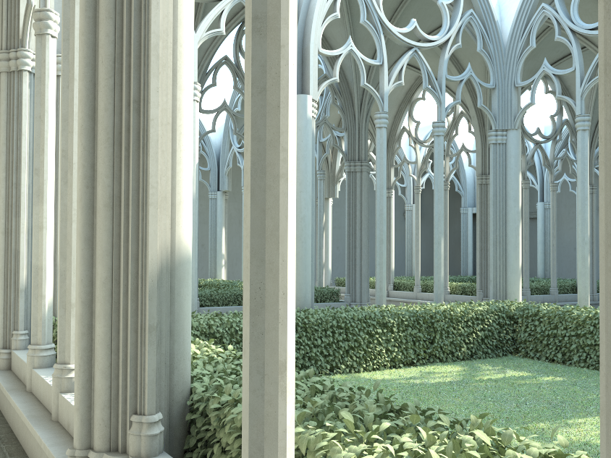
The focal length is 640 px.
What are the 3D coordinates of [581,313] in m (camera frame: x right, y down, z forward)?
(4.09, 1.26, 9.53)

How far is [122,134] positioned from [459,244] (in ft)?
109

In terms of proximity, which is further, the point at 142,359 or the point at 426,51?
the point at 426,51

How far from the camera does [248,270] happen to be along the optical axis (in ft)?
7.44

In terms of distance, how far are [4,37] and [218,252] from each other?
15688mm

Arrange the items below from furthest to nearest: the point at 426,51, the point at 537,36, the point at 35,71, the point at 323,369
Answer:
the point at 426,51 > the point at 537,36 > the point at 323,369 > the point at 35,71

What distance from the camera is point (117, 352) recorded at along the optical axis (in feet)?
11.5

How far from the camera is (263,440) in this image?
7.32ft

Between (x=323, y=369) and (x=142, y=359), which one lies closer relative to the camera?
(x=142, y=359)

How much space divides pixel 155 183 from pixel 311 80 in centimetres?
659

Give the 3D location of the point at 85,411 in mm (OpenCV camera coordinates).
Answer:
(-1215, 1009, 3511)

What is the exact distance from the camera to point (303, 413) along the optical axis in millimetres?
2850

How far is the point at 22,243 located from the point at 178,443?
458 cm

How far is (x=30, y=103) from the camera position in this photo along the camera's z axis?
7.55m

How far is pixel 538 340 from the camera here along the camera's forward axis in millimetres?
10258

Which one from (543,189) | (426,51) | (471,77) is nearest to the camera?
(471,77)

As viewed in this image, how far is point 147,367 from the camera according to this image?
3414mm

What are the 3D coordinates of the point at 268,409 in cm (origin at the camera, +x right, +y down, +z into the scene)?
(-13, 63, 223)

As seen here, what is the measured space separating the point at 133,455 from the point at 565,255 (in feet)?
99.9

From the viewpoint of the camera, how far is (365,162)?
1586cm

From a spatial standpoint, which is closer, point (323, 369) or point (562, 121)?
point (323, 369)

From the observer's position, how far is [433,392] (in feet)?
24.8

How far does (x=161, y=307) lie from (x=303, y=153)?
6.15 m
